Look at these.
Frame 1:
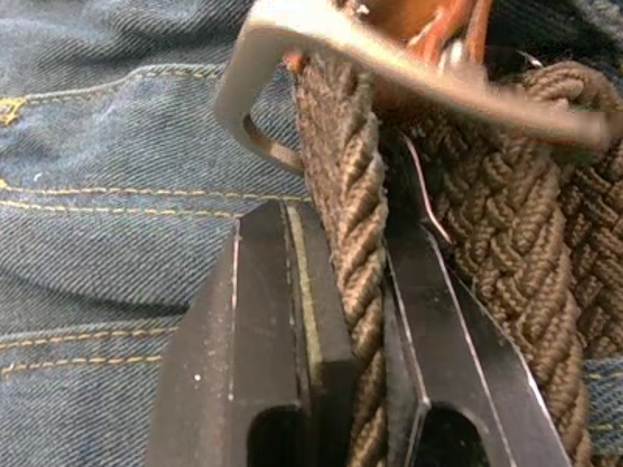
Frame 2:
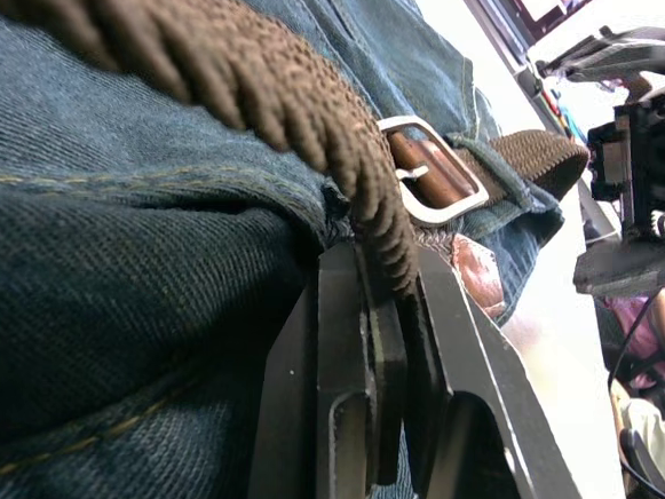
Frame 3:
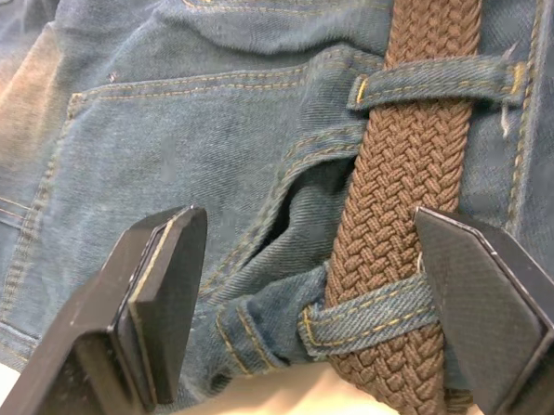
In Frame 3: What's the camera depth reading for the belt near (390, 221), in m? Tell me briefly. Looks like 0.104 m.
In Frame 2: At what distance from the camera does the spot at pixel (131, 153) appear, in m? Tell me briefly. 0.087 m, roughly.
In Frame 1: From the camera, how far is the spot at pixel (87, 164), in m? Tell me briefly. Maybe 0.144 m.
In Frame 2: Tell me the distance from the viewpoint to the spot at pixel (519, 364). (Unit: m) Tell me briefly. It's 0.062 m away.
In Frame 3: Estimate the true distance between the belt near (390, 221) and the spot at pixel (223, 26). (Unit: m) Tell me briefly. It comes to 0.134 m.
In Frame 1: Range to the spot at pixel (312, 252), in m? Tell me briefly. Roughly 0.070 m from the viewpoint.
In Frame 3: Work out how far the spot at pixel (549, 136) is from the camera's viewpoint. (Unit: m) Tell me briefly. Depth: 0.108 m.
